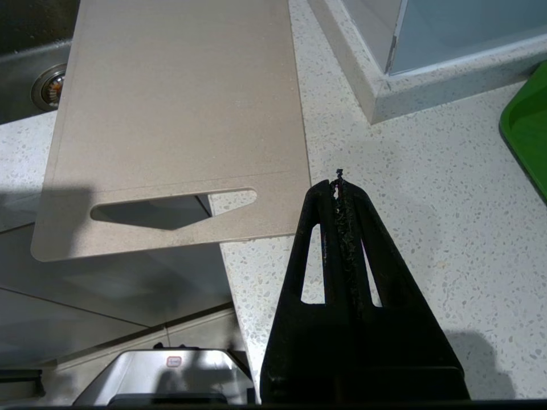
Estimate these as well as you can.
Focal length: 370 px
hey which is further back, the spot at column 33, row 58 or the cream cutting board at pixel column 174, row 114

the spot at column 33, row 58

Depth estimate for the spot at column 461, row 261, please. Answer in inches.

12 in

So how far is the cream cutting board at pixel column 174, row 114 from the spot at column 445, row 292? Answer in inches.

12 in

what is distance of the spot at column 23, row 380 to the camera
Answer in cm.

99 cm

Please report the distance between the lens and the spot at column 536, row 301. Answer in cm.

29 cm

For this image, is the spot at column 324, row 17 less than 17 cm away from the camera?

nope

